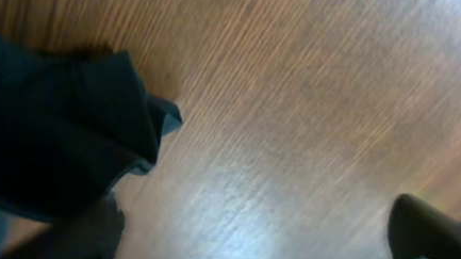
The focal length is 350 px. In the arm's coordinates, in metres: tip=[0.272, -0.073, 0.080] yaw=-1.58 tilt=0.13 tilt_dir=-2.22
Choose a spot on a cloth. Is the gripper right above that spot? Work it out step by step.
Cloth: at (40, 126)
Spot straight below the gripper: (236, 66)
Error right in the picture ≈ -0.071 m
Error up in the picture ≈ 0.005 m (measured parallel to the ground, though from here the point appears below the landing spot)
Picture right, in the arm's axes = (cos(yaw), sin(yaw)) = (cos(-1.58), sin(-1.58)) = (-0.009, -1.000)
Picture up, in the arm's axes = (-sin(yaw), cos(yaw)) = (1.000, -0.009)
Move = error right × picture right + error up × picture up = -0.071 × (-0.009, -1.000) + 0.005 × (1.000, -0.009) = (0.006, 0.071) m
Goal = tip + move = (0.272, -0.073) + (0.006, 0.071) = (0.278, -0.002) m
Distance to move = √(0.006² + 0.071²) = 0.071 m
Lined up (within 0.02 m)? 0.071 ≥ 0.02, so no
